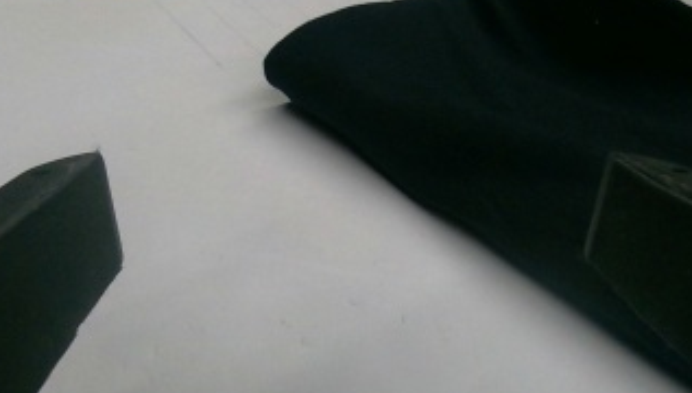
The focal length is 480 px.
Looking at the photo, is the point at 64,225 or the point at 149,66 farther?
the point at 149,66

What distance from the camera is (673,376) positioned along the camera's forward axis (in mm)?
173

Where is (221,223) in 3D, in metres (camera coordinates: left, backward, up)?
(0.051, -0.193, -0.011)

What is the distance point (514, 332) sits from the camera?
0.176 meters

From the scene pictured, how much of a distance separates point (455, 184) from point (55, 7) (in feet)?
0.935

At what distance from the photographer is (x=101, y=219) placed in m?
0.081

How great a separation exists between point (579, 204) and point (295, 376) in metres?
0.142

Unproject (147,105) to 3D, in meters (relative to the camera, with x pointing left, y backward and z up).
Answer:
(0.104, -0.243, 0.047)

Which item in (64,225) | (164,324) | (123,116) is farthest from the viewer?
(123,116)

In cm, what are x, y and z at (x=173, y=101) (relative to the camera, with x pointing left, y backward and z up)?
(9.2, -24.8, 5.0)

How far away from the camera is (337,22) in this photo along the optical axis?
259mm

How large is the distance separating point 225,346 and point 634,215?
4.89 inches

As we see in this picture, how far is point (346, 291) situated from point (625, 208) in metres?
0.113

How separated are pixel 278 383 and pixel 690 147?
26.3cm

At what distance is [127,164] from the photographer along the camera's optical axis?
0.209 m

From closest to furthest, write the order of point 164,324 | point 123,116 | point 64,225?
point 64,225 < point 164,324 < point 123,116

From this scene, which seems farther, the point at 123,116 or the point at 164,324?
the point at 123,116

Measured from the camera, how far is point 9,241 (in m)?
0.061

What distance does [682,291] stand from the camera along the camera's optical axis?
0.238 ft

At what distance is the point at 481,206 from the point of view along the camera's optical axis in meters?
0.212

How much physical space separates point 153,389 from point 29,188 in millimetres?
92

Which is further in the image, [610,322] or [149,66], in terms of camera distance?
[149,66]

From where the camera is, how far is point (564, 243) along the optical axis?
0.655 feet
